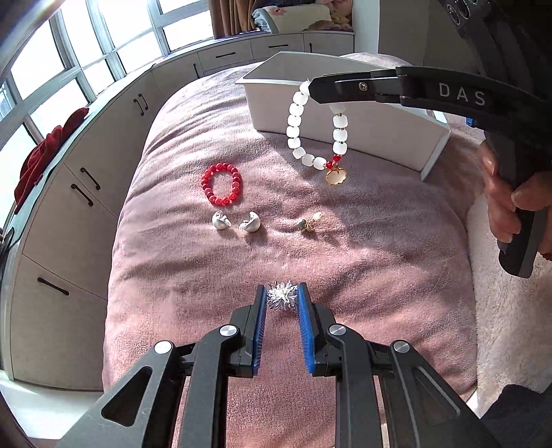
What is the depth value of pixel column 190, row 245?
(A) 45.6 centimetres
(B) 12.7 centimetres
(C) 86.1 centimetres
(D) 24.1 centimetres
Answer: D
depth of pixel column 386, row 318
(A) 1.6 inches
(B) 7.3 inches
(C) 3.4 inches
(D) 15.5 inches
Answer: B
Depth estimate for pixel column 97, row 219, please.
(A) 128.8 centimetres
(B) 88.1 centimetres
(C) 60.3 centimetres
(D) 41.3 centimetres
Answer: C
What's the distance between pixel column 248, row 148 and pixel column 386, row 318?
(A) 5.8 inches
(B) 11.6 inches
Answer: B
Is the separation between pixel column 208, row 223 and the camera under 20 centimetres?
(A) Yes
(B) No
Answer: B
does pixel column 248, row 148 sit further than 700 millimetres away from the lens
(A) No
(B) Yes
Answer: A
